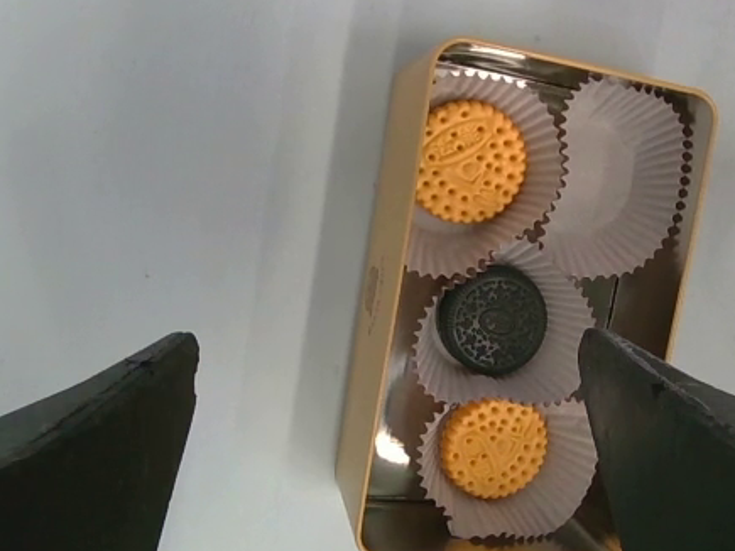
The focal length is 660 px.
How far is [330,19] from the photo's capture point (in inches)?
10.10

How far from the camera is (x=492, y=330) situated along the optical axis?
27.0cm

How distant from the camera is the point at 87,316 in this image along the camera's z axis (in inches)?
10.16

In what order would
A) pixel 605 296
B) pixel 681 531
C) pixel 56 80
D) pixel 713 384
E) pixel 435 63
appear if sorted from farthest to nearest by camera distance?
pixel 713 384 > pixel 605 296 > pixel 56 80 > pixel 435 63 > pixel 681 531

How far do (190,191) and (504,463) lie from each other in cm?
17.3

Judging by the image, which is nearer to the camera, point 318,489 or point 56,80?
point 56,80

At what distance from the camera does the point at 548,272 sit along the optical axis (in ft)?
0.866

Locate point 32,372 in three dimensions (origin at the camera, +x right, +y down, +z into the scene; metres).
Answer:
(-0.128, 0.037, 0.258)

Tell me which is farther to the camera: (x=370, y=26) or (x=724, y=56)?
(x=724, y=56)

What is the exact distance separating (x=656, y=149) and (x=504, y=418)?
12.7cm

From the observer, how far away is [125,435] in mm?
111

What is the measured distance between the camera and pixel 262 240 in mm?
266

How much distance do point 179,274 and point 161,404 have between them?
14.0 cm

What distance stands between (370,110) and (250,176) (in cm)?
5.5

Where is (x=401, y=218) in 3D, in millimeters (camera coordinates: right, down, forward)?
(12, -20, 234)

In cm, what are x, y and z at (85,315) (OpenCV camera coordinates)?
(-10.8, 1.5, 25.8)

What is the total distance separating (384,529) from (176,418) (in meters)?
0.146

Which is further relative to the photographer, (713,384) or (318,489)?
(713,384)

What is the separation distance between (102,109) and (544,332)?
195 mm

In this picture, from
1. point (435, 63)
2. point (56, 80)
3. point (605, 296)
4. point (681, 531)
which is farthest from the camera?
point (605, 296)

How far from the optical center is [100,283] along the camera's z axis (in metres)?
0.257

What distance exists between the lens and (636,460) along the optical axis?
115 mm

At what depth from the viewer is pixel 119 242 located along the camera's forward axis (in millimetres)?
256
